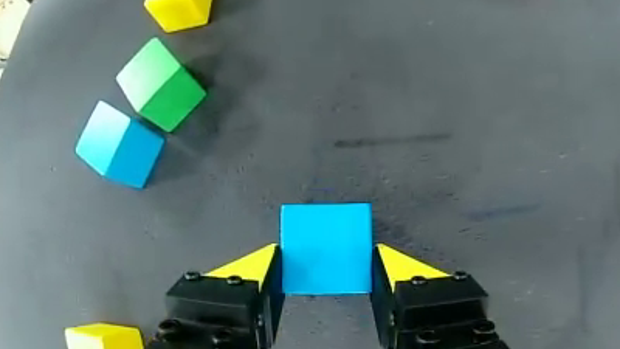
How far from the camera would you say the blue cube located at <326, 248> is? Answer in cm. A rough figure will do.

10 centimeters

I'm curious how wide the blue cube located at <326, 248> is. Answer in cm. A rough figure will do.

3 centimeters

